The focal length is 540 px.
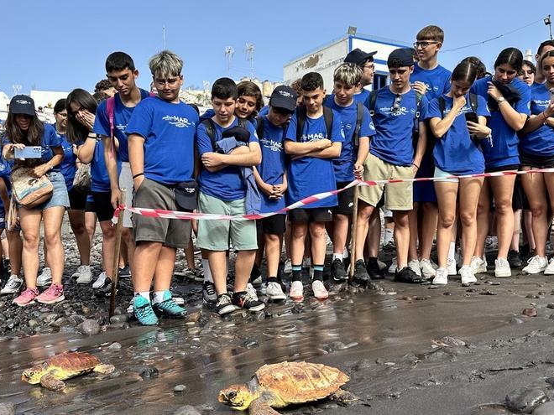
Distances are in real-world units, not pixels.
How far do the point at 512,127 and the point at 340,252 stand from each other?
7.22 feet

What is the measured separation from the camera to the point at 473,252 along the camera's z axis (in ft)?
18.9

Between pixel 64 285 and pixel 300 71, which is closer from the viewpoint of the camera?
pixel 64 285

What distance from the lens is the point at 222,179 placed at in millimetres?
4820

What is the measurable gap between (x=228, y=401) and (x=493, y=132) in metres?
4.42

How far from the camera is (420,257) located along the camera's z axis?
6.04 metres

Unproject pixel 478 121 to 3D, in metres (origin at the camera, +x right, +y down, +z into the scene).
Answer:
(2.04, -0.87, 5.42)

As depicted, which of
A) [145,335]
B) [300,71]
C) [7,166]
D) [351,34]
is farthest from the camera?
[300,71]

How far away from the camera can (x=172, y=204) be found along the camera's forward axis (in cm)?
457

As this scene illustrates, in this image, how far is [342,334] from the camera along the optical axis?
12.3ft

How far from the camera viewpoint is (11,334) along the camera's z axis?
187 inches

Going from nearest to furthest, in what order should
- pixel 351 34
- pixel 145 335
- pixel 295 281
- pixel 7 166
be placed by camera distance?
1. pixel 145 335
2. pixel 295 281
3. pixel 7 166
4. pixel 351 34

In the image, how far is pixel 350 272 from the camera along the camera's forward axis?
545 cm

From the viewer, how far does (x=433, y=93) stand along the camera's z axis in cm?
589

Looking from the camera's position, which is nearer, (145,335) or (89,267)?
(145,335)

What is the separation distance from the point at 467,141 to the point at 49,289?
4587mm

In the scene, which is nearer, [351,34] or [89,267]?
[89,267]

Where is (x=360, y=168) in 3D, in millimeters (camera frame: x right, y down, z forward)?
(862, -407, 5533)

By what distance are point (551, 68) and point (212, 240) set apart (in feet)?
12.9

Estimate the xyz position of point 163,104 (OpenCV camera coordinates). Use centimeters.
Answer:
(-96, -87, 452)

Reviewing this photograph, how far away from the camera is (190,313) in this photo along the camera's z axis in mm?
4847

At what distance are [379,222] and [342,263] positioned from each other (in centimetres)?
78

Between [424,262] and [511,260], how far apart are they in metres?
1.17
